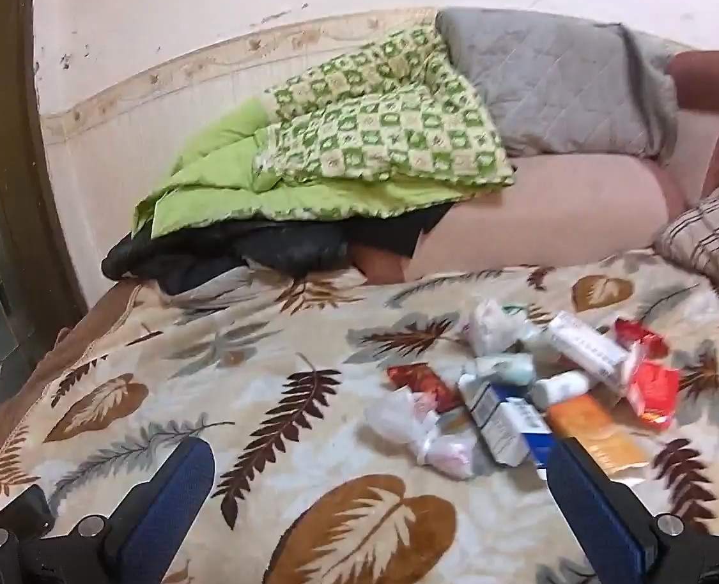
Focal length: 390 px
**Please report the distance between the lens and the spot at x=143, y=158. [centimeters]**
roughly 92.6 cm

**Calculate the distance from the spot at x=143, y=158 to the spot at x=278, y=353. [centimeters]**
roughly 80.6 cm

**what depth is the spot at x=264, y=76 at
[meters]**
roughly 0.858 m

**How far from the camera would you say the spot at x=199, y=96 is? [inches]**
roughly 34.3 in

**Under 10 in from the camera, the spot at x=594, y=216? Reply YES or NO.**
NO

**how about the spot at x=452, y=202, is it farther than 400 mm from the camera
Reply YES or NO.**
YES

